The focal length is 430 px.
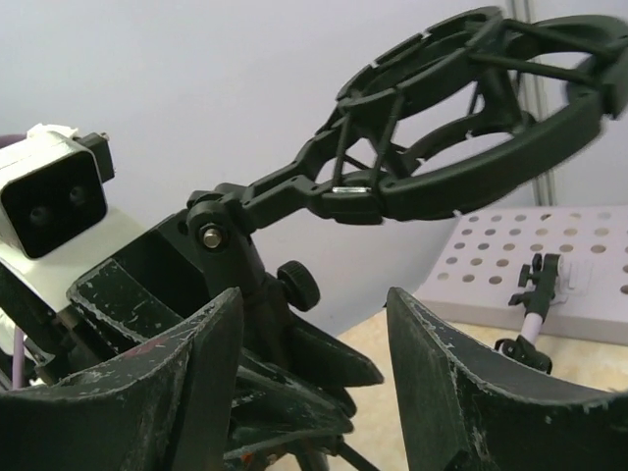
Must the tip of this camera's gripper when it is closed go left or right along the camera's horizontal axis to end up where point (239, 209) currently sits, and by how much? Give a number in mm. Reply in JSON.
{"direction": "left", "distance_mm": 25}

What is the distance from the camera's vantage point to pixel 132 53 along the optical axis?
56.6 centimetres

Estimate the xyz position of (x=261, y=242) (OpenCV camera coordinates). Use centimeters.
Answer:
(-8.7, 1.2, 71.1)

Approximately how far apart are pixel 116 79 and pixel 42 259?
18.20 inches

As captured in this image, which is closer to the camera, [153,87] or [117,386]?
[117,386]

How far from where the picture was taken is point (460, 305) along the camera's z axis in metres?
0.636

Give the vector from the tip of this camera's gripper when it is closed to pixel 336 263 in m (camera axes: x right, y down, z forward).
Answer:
(0.040, 0.029, 0.623)

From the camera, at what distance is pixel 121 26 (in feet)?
1.812

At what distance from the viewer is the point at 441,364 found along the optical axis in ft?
0.273

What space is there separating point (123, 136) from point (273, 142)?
0.214 metres

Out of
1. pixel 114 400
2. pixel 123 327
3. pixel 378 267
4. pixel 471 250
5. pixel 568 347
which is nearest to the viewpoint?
pixel 114 400

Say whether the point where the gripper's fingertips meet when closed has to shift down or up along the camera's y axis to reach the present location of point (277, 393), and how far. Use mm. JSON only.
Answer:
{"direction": "down", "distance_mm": 38}

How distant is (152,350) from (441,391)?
0.197 ft

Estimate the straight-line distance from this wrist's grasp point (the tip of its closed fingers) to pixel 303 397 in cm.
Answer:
4.1

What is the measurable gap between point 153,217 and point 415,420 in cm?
60.3

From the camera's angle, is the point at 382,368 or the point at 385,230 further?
the point at 385,230

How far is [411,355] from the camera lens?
0.109m

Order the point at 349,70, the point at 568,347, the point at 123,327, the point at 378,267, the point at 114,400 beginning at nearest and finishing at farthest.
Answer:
the point at 114,400, the point at 123,327, the point at 568,347, the point at 349,70, the point at 378,267

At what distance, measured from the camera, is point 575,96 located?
3.68 inches

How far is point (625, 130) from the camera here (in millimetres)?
672

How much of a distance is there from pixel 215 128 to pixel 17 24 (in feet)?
0.847

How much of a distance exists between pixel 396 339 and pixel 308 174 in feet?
0.199

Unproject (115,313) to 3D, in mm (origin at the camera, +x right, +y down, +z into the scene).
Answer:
(-79, 31, 171)

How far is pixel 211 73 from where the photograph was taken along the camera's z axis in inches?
23.91

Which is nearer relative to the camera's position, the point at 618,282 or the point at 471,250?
the point at 618,282

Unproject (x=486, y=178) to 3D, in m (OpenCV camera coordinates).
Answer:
(0.037, -0.012, 0.089)

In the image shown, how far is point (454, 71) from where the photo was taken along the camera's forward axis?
105 mm
